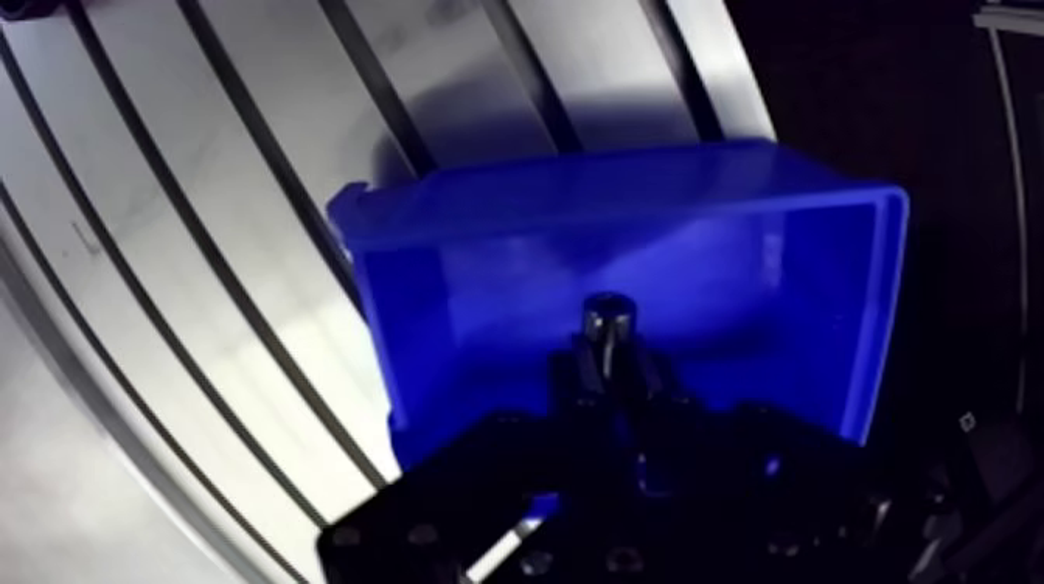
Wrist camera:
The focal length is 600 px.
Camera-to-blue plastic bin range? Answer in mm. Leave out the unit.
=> 226
